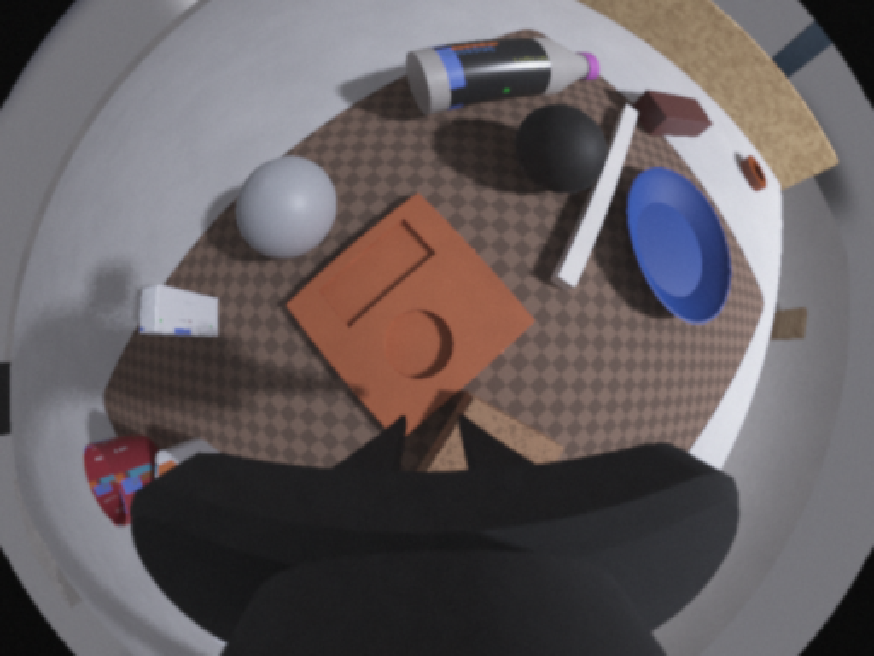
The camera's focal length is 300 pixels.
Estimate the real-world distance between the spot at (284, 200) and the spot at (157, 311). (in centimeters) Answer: 10.6
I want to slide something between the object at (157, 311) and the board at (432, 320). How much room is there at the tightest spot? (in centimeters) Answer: 6.9
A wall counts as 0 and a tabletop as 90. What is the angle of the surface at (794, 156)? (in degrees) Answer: 0
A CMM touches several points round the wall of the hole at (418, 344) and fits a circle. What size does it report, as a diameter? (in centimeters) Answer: 4.4
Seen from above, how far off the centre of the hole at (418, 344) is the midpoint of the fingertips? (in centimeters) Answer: 3.8
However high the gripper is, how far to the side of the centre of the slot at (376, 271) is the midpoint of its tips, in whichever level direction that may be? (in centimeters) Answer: 9.1
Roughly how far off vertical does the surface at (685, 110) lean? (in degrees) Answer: 90
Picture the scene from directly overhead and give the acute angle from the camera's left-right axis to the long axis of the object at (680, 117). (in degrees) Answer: 19
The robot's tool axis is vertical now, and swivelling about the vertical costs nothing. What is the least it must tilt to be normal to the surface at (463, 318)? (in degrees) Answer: 0
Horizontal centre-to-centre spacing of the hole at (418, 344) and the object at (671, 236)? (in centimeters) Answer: 23.5
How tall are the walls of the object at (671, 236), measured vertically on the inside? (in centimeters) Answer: 2.1
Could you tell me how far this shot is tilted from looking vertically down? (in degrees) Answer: 4
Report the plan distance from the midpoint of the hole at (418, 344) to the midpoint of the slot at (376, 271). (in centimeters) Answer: 5.4
